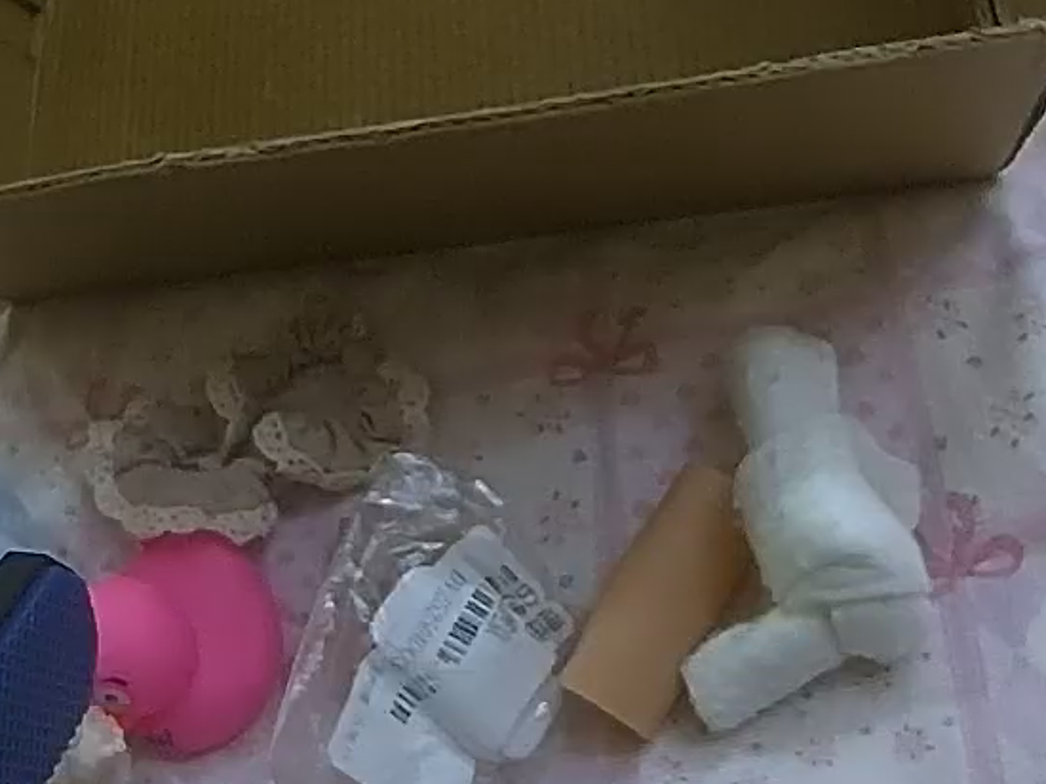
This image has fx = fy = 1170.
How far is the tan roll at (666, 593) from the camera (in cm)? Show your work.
True size ≈ 2.2 cm
Opposite edges: (617, 562), (718, 626)
Size in the image = √((718 − 617)² + (626 − 562)²) = 120 px
Depth = focal length × true size ÷ size in the image = 1170 × 2.2 ÷ 120 = 21.4 cm
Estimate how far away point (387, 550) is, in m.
0.204
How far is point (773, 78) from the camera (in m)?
0.186
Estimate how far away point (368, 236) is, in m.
0.264
